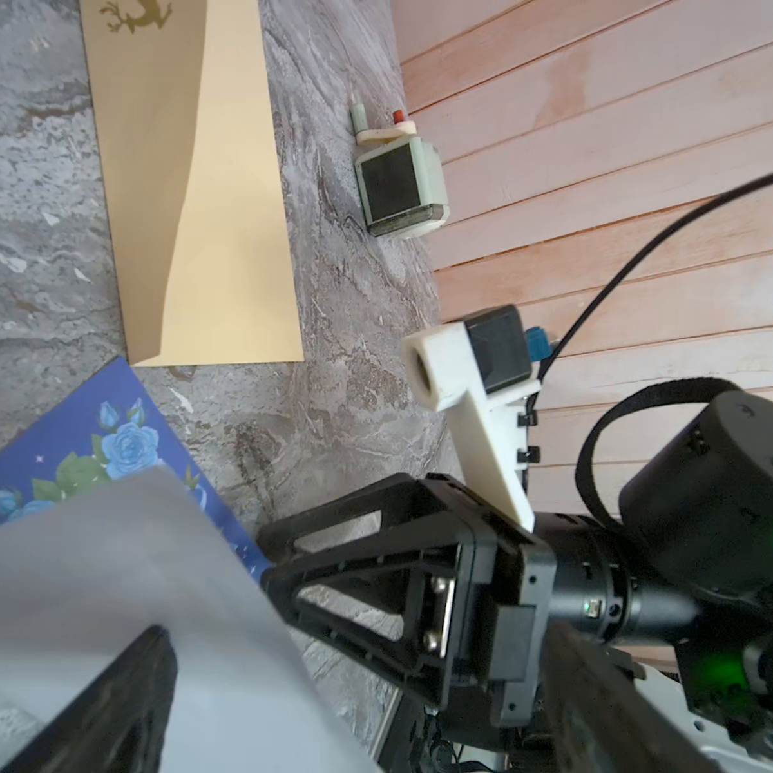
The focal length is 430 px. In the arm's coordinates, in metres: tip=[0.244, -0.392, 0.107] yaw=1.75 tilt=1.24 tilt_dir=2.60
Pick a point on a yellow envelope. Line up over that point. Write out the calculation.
Yellow envelope: at (225, 227)
Spot straight below the gripper: (101, 613)
Error right in the image ≈ 0.027 m
Error up in the image ≈ 0.151 m
Image right, in the arm's axes = (cos(yaw), sin(yaw)) = (cos(1.75), sin(1.75)) = (-0.178, 0.984)
Image up, in the arm's axes = (-sin(yaw), cos(yaw)) = (-0.984, -0.178)
Move = error right × image right + error up × image up = 0.027 × (-0.178, 0.984) + 0.151 × (-0.984, -0.178) = (-0.153, 0.000) m
New position = tip + move = (0.244, -0.392) + (-0.153, 0.000) = (0.091, -0.392) m
Distance to move = √((-0.153)² + 0.000²) = 0.153 m
Lined up to begin with (within 0.02 m)? 0.153 ≥ 0.02, so no
